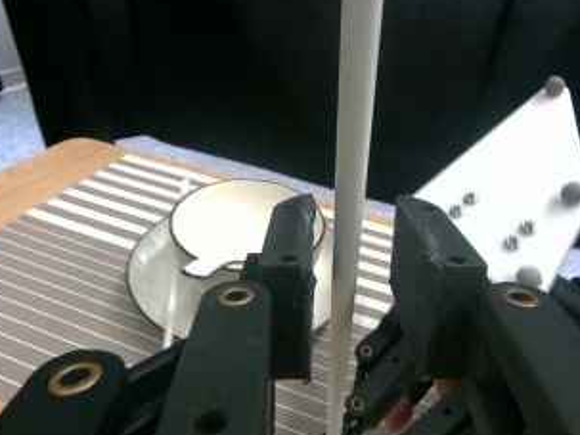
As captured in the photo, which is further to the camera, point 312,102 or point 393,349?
point 312,102

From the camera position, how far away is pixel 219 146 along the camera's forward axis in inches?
57.75

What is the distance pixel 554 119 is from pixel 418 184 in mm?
1173

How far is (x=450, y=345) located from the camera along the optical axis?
2.95 inches

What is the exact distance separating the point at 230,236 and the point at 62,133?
1.286 metres

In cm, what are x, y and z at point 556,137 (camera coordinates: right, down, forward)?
(8.9, -2.7, 13.3)

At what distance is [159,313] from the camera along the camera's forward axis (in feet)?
0.990

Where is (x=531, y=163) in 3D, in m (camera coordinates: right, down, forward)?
(0.079, -0.018, 0.131)

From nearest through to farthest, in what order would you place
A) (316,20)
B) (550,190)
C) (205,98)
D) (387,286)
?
(550,190)
(387,286)
(316,20)
(205,98)

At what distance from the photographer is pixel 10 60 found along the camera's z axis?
7.305 feet

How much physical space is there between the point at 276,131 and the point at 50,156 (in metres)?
0.884

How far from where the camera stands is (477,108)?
108.7 centimetres

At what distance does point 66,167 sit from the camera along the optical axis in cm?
49.9

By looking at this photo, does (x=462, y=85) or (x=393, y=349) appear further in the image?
(x=462, y=85)

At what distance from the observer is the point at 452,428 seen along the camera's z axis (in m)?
0.145

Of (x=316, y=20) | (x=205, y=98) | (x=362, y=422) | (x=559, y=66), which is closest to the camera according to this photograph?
(x=362, y=422)

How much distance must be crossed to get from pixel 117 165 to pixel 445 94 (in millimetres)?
901

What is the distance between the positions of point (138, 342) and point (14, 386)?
76mm

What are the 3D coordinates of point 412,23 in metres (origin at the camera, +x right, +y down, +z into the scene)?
(0.314, -0.494, 1.042)

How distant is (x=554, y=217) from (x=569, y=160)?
23mm

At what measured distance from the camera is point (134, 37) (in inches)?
53.86

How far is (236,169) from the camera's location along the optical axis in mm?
1534

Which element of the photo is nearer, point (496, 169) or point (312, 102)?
point (496, 169)
